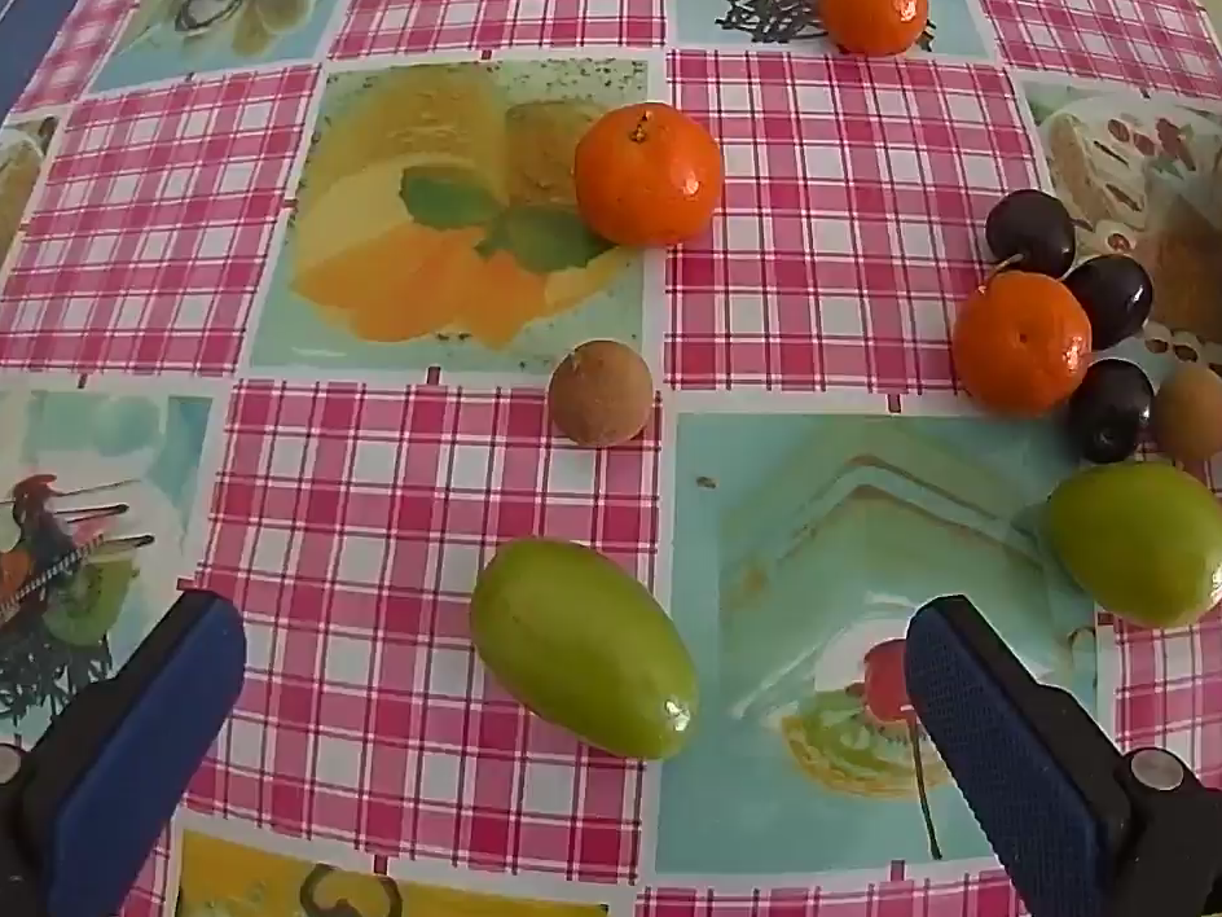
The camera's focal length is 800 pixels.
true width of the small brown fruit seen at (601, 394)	2.5 centimeters
